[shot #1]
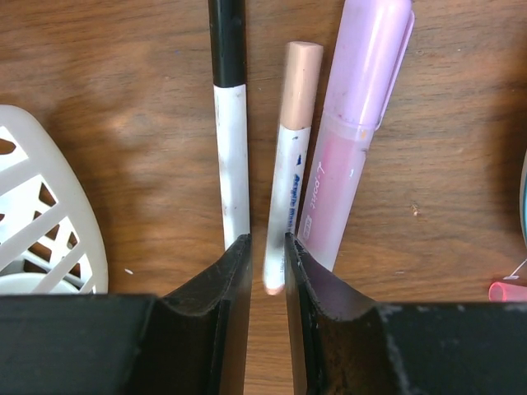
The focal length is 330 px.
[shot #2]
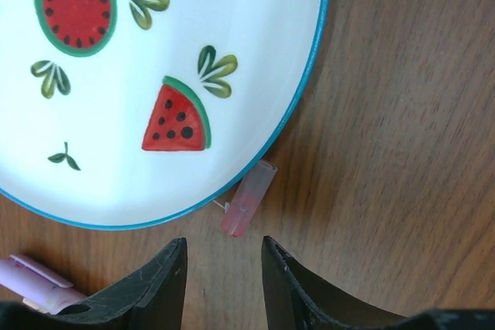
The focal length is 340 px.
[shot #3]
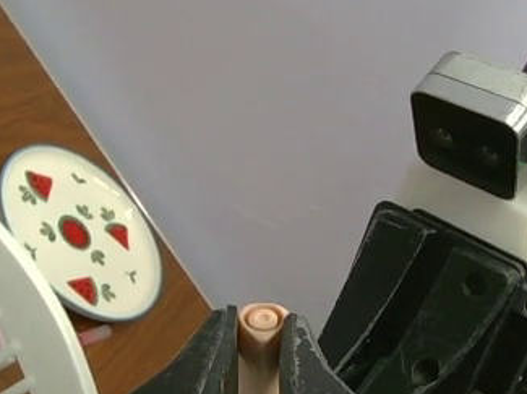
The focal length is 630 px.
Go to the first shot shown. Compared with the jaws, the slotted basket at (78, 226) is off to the left.
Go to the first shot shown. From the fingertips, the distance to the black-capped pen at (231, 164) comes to 0.039 m.
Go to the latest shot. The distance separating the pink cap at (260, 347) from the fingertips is 0.008 m.
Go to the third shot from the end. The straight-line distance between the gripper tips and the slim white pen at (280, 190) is 0.026 m.
